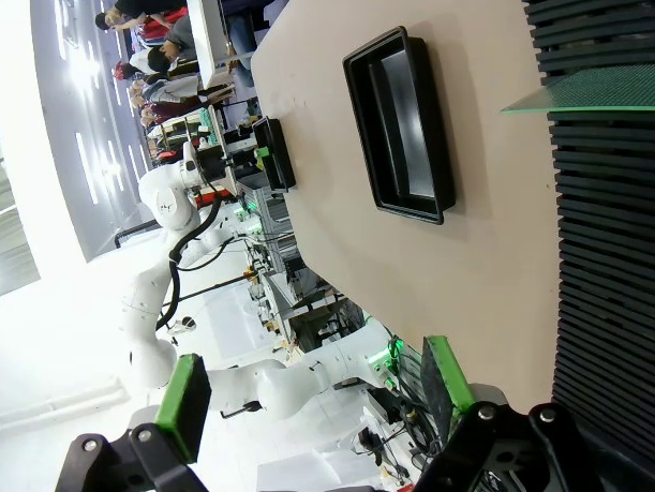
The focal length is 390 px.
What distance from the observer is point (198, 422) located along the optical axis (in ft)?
0.383

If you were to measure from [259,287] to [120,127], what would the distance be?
16.937 feet

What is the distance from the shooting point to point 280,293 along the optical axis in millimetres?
2932

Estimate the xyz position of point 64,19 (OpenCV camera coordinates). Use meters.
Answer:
(-3.520, -3.037, 3.713)

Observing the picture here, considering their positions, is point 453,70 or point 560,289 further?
point 453,70

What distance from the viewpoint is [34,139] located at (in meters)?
3.071

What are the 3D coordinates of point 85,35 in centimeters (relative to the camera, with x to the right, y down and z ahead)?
(-357.0, -310.0, 434.5)

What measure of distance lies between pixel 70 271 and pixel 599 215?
4340mm

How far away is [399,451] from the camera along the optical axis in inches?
44.38

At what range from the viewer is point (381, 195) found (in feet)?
1.538

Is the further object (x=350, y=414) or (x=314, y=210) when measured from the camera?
(x=350, y=414)

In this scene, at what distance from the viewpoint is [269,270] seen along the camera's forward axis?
2918 millimetres

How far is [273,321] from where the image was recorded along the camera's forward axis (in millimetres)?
2661

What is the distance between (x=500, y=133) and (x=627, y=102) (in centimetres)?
18.2

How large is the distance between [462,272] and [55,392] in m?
4.802

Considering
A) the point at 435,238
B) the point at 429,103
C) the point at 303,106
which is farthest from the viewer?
the point at 303,106

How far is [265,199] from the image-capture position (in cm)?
256.7

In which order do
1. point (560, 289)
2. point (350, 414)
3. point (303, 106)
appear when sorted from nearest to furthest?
point (560, 289)
point (303, 106)
point (350, 414)

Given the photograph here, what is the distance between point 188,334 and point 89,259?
1.748m

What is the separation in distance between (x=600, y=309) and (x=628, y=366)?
0.151 ft

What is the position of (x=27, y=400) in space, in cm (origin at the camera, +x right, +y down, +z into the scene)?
(-353.2, 179.1, 332.8)

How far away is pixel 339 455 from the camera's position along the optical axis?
1.173m

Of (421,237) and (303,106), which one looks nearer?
(421,237)
